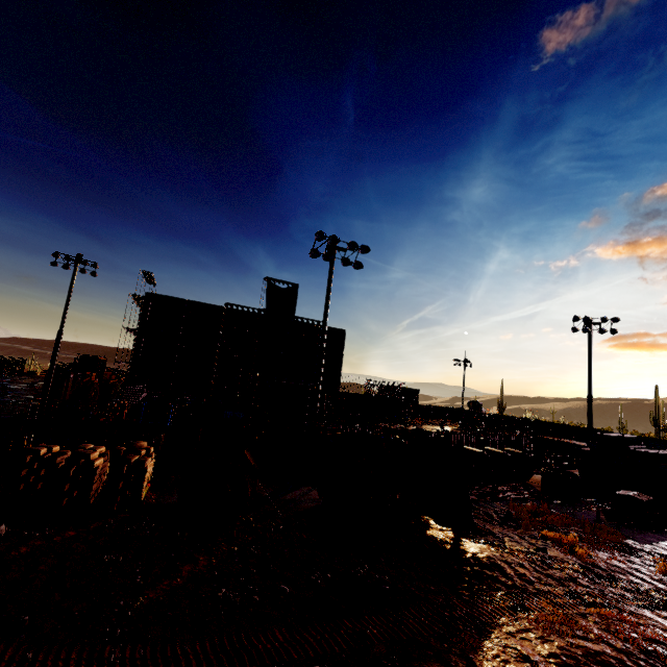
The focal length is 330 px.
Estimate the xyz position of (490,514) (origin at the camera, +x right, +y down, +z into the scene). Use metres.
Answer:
(6.15, 7.10, 13.09)

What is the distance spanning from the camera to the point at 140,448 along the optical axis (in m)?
11.9

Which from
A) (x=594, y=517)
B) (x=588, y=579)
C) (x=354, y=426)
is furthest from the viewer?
(x=354, y=426)

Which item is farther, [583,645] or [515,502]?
[515,502]

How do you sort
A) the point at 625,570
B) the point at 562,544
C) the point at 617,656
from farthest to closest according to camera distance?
the point at 562,544, the point at 625,570, the point at 617,656

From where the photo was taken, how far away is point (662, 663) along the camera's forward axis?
20.2 feet

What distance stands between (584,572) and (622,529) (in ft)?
20.8

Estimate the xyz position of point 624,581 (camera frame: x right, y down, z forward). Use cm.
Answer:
(803, 682, 920)

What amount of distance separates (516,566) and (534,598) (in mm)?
1316

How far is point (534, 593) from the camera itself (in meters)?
8.05

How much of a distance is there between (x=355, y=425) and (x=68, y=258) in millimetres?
29801

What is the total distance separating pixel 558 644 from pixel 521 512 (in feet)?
27.9

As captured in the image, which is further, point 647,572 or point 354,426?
point 354,426

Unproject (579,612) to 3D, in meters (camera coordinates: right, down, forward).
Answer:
(5.56, 6.29, 7.52)

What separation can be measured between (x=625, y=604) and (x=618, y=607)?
1.13 ft

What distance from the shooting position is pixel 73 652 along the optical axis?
16.3 ft

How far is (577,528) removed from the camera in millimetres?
13016

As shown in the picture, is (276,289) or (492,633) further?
(276,289)

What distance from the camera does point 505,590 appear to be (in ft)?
26.2

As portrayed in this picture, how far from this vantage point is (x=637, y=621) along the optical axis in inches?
290

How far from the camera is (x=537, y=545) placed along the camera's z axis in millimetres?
10883

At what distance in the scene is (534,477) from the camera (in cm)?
2119

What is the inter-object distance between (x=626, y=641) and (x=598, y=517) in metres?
9.16
